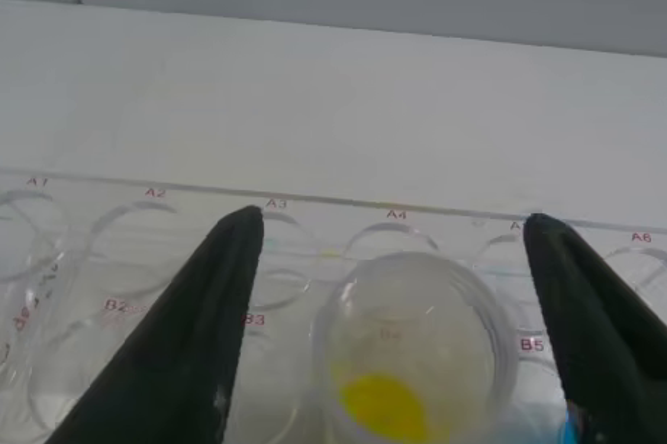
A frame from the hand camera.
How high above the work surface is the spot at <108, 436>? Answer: about 118 millimetres
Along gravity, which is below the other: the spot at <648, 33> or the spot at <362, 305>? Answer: the spot at <648, 33>
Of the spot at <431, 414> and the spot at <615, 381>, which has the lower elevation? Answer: the spot at <431, 414>
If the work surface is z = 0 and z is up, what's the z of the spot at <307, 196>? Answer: about 0 millimetres
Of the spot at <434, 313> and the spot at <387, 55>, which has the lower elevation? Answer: the spot at <387, 55>
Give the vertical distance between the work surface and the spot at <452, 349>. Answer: about 59 millimetres
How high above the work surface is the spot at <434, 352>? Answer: about 59 millimetres
